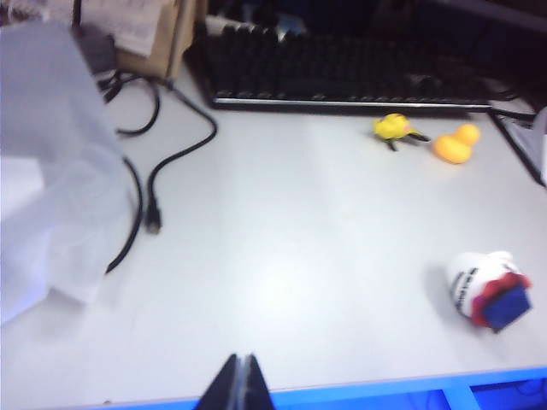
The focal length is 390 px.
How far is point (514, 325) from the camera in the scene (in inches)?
12.57

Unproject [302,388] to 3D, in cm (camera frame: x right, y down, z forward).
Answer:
(1.3, 11.1, 23.8)

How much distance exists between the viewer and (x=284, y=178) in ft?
1.227

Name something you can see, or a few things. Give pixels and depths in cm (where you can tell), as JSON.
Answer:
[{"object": "translucent white sheet", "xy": [51, 163]}, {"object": "yellow duck", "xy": [455, 143], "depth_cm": 47.2}]

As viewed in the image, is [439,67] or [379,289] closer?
[379,289]

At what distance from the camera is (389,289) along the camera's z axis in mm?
309

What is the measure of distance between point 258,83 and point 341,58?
147 millimetres

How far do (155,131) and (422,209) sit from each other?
0.276m

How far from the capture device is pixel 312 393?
0.779ft

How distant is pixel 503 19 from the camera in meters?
0.540

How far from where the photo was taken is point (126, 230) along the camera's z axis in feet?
0.931

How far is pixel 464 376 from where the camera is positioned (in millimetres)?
273

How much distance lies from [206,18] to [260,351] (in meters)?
0.422

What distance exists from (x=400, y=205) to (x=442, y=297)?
0.105 meters

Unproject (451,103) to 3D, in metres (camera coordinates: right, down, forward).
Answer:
(0.233, -0.140, 0.533)

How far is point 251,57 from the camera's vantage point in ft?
1.494

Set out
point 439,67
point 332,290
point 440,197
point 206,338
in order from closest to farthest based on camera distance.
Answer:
point 206,338, point 332,290, point 440,197, point 439,67

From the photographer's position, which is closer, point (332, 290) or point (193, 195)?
point (332, 290)
